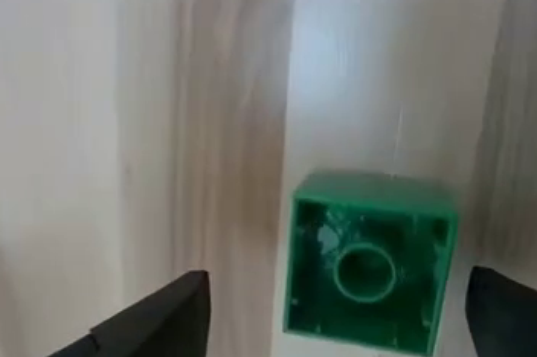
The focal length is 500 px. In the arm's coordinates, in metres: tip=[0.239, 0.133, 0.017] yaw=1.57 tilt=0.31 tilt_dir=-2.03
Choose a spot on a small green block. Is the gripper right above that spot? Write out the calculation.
Small green block: at (368, 261)
Where the gripper would land: (336, 295)
Offset right in the picture ~ 0.008 m
Offset up in the picture ~ 0.011 m
Picture right, in the arm's axes = (cos(yaw), sin(yaw)) = (cos(1.57), sin(1.57)) = (0.001, 1.000)
Picture up, in the arm's axes = (-sin(yaw), cos(yaw)) = (-1.000, 0.001)
Move = offset right * picture right + offset up * picture up = 0.008 * (0.001, 1.000) + 0.011 * (-1.000, 0.001) = (-0.011, 0.008) m
New position = tip + move = (0.239, 0.133) + (-0.011, 0.008) = (0.228, 0.141) m
Length of the move = sqrt((-0.011)**2 + 0.008**2) = 0.014 m
Lined up (within 0.02 m)? 0.014 < 0.02, so yes
